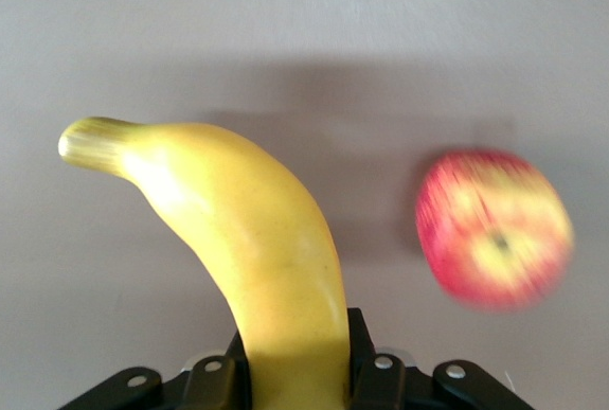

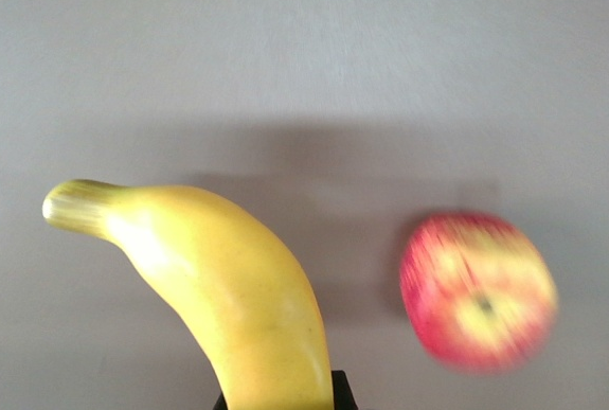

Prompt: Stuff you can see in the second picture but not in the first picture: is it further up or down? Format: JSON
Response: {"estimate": "up"}

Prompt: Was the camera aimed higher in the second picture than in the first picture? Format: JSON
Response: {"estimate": "yes"}

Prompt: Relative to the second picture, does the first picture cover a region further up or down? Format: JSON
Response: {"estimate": "down"}

